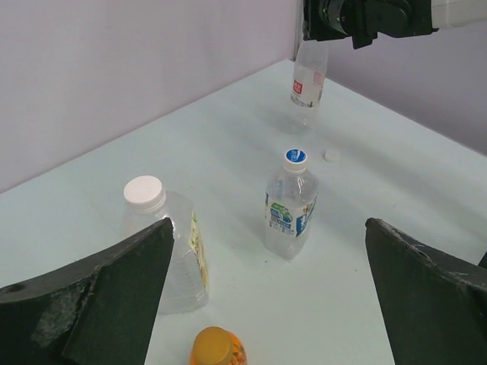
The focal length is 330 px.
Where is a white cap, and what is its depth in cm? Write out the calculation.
Pixel: (145, 194)
Edge pixels: (127, 203), (162, 185)
Size in pixels = √((162 - 127)² + (203 - 185)²) = 39 px
Physical size ≈ 3.7 cm
Depth = focal length · physical size / size in pixels = 330 · 3.7 / 39 = 31.3 cm
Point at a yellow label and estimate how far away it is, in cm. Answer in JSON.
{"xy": [195, 240], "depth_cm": 39.6}
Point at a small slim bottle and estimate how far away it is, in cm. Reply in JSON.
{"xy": [217, 360], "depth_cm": 32.7}
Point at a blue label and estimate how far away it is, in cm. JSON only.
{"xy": [297, 156], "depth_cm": 41.5}
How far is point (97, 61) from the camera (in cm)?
61.3
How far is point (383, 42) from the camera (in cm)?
82.3
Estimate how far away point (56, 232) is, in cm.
55.9
